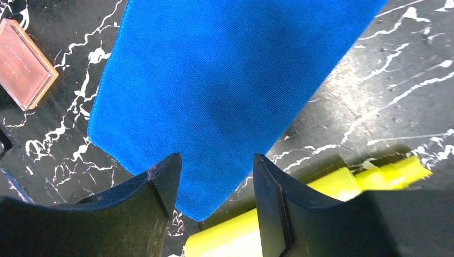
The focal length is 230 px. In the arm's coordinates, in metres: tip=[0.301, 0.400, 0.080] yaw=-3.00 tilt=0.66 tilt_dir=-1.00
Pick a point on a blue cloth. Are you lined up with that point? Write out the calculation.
Blue cloth: pixel (219, 65)
Where the gripper would land if lowered vertically: (234, 136)
Offset right in the picture ≈ -0.011 m
Offset up in the picture ≈ 0.057 m
Picture right, in the arm's axes = (cos(yaw), sin(yaw)) = (cos(-3.00), sin(-3.00)) = (-0.990, -0.141)
Picture up, in the arm's axes = (-sin(yaw), cos(yaw)) = (0.141, -0.990)
Move = offset right · picture right + offset up · picture up = -0.011 · (-0.990, -0.141) + 0.057 · (0.141, -0.990) = (0.019, -0.055) m
Goal = tip + move = (0.301, 0.400) + (0.019, -0.055) = (0.320, 0.345) m
Length of the move = √(0.019² + (-0.055)²) = 0.058 m
Lined up (within 0.02 m)? 0.058 ≥ 0.02, so no
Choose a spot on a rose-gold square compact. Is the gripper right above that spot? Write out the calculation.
Rose-gold square compact: pixel (29, 74)
Where the gripper would land if lowered vertically: (234, 136)
Offset right in the picture ≈ -0.218 m
Offset up in the picture ≈ 0.048 m
Picture right, in the arm's axes = (cos(yaw), sin(yaw)) = (cos(-3.00), sin(-3.00)) = (-0.990, -0.141)
Picture up, in the arm's axes = (-sin(yaw), cos(yaw)) = (0.141, -0.990)
Move = offset right · picture right + offset up · picture up = -0.218 · (-0.990, -0.141) + 0.048 · (0.141, -0.990) = (0.223, -0.017) m
Goal = tip + move = (0.301, 0.400) + (0.223, -0.017) = (0.524, 0.383) m
Length of the move = √(0.223² + (-0.017)²) = 0.224 m
Lined up (within 0.02 m)? 0.224 ≥ 0.02, so no
